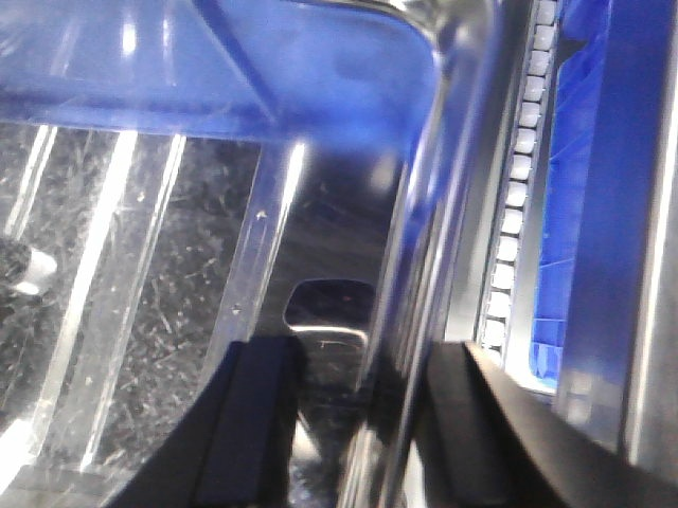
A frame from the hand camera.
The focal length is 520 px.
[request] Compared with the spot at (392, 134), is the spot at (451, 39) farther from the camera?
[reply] No
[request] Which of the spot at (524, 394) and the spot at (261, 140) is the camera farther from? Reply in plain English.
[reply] That would be the spot at (261, 140).
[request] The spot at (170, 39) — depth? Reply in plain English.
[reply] I'd estimate 6.7 in.
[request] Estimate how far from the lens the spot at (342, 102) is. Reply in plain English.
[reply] Estimated at 7.7 in.
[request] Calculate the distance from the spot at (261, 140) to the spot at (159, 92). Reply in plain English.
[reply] Around 1.7 in.
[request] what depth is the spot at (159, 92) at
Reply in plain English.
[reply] 8.1 in, roughly.
